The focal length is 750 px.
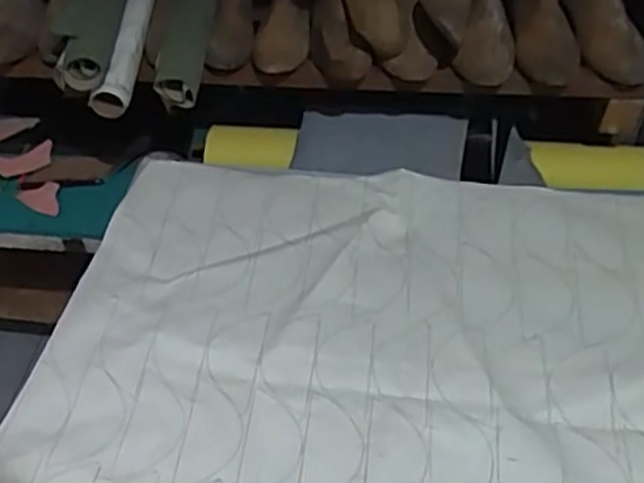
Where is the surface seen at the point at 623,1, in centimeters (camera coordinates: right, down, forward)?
(38.7, -31.4, 106.6)

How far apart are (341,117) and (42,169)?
48.7 cm

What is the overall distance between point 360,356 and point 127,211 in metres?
0.336

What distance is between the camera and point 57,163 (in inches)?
46.53

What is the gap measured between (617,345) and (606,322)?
0.029 metres

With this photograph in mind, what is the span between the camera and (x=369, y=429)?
0.716 metres

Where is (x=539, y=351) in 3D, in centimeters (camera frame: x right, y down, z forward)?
(21.2, 11.0, 79.2)

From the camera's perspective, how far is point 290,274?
835 millimetres

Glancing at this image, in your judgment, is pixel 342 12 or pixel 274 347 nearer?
pixel 274 347

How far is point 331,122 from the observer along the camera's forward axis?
1168 millimetres

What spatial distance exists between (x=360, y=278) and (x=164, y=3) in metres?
0.507

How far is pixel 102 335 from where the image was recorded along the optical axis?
2.525ft

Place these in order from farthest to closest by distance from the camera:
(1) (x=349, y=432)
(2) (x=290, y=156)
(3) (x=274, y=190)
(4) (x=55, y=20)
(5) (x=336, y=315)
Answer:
(2) (x=290, y=156) → (4) (x=55, y=20) → (3) (x=274, y=190) → (5) (x=336, y=315) → (1) (x=349, y=432)

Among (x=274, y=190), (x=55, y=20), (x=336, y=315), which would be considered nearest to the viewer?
(x=336, y=315)

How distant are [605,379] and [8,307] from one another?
120.5 centimetres

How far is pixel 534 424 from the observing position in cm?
72.7

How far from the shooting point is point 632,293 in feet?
2.768

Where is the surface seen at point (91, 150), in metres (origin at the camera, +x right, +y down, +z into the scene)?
(-0.403, -0.161, 1.267)

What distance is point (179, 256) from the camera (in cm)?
85.3

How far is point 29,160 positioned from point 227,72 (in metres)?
0.399

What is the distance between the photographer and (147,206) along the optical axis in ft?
2.949

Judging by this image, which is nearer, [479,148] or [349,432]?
[349,432]

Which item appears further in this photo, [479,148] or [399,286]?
[479,148]
